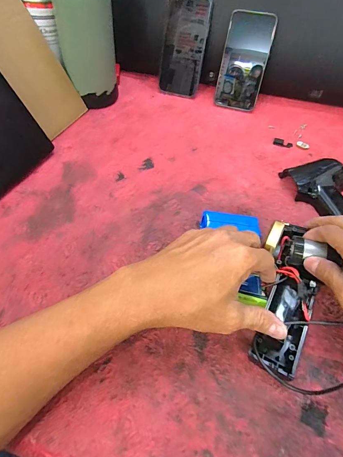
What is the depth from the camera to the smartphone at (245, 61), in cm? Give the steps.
Edge pixels: (256, 11), (234, 109)
True size across the view ~ 17.7 cm
Apparent size = sqrt((256 - 234)**2 + (109 - 11)**2) = 100 px
Focal length ~ 310 px
Depth = focal length * true size / apparent size = 310 * 17.7 / 100 = 54.9 cm
